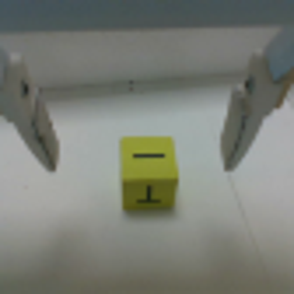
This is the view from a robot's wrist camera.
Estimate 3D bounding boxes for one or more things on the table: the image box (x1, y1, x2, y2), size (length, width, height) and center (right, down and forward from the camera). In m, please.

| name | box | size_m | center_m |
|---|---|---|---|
| yellow cube | [119, 136, 178, 210] | [0.034, 0.034, 0.036] | [0.000, 0.018, 0.240] |

